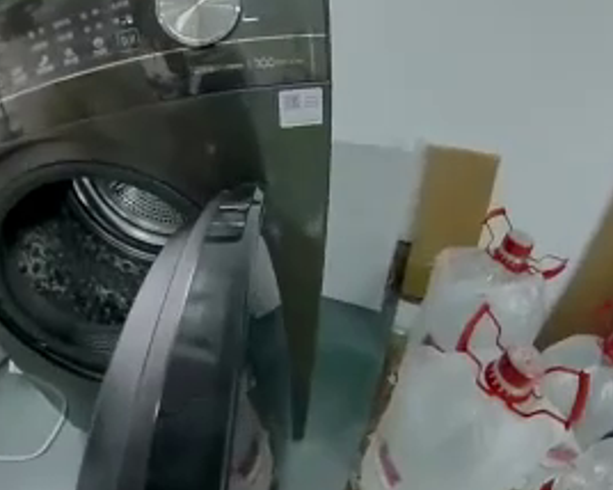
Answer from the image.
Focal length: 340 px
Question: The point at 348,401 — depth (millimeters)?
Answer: 857

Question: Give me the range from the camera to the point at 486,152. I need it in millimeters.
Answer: 992

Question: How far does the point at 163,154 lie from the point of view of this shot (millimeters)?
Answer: 335

